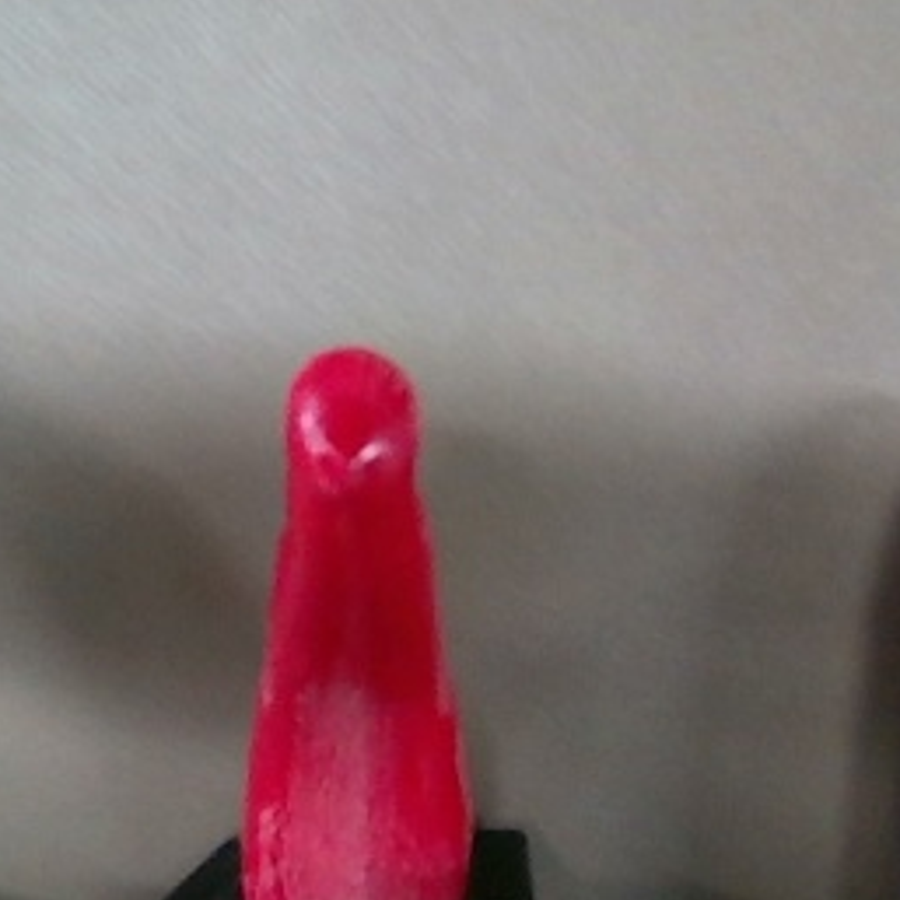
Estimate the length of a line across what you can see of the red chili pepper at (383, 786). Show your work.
Actual span ≈ 2.1 cm
Endpoints: (250, 785), (468, 788)
Span in pixels = √((468 - 250)² + (788 - 785)²) = 218 px
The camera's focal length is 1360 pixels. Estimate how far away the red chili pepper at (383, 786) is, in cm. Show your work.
Depth = focal length · actual span / span in pixels = 1360 · 2.1 / 218 = 13.1 cm
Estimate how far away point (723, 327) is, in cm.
15.9
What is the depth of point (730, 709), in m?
0.163
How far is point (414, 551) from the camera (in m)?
0.131
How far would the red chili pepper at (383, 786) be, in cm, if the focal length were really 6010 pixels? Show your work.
Depth = focal length · actual span / span in pixels = 6010 · 2.1 / 218 = 57.9 cm
